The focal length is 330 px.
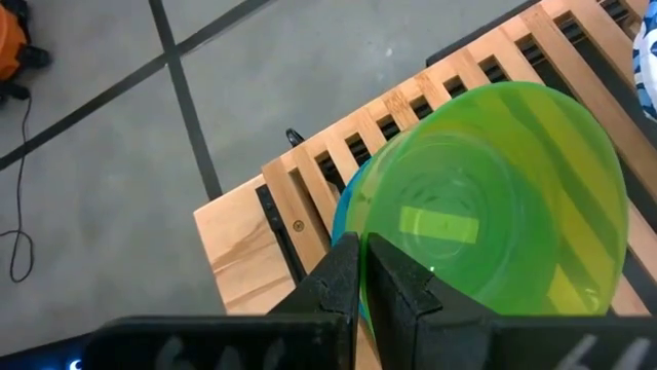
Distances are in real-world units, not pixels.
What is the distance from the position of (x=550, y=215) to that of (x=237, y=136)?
139.2 cm

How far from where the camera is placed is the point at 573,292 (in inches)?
5.65

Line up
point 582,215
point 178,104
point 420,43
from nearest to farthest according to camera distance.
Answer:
point 582,215, point 420,43, point 178,104

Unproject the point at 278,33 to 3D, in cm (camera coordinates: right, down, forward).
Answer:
(-22.8, -67.0, 143.2)

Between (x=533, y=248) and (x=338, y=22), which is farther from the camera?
(x=338, y=22)

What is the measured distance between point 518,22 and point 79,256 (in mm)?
1969

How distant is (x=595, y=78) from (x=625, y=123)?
1.34 inches

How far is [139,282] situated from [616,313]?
1680 millimetres

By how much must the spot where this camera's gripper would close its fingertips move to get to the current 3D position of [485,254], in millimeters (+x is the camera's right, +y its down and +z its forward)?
(63, 12, 48)

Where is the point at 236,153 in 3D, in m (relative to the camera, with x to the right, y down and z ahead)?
(-0.405, -0.148, 1.420)

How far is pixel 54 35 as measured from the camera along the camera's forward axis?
1813mm

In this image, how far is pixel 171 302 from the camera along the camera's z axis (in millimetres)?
1415

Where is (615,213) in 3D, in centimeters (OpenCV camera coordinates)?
(11.8, 1.0, 13.7)

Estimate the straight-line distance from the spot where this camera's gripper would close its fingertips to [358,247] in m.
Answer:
0.018

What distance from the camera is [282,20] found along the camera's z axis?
1.435 m

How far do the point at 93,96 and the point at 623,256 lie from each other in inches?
83.20

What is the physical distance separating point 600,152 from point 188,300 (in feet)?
5.011

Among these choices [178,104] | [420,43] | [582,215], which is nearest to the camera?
[582,215]

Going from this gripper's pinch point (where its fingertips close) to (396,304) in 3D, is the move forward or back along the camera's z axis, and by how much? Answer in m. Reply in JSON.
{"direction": "back", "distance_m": 0.041}

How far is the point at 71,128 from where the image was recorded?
1.708m

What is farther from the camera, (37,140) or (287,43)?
(37,140)

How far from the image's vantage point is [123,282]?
59.05 inches

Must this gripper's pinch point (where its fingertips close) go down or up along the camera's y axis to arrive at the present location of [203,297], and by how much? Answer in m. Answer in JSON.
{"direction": "down", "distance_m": 0.434}

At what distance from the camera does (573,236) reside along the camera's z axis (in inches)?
5.81

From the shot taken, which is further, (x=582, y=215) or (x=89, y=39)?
(x=89, y=39)

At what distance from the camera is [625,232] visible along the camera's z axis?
13.6 centimetres

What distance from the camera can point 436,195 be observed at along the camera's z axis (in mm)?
151
